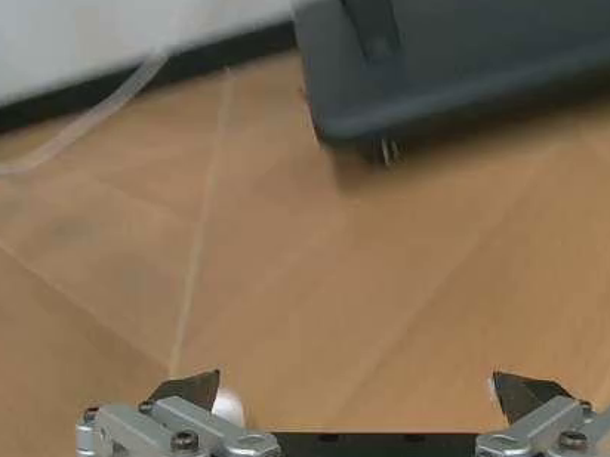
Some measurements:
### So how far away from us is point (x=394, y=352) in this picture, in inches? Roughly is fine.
17 in

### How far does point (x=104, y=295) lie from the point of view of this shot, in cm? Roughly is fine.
58 cm

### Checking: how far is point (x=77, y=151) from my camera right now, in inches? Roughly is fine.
36 in

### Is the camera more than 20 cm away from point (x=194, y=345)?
yes

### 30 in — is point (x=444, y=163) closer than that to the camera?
yes

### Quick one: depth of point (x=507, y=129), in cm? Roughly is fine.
61 cm

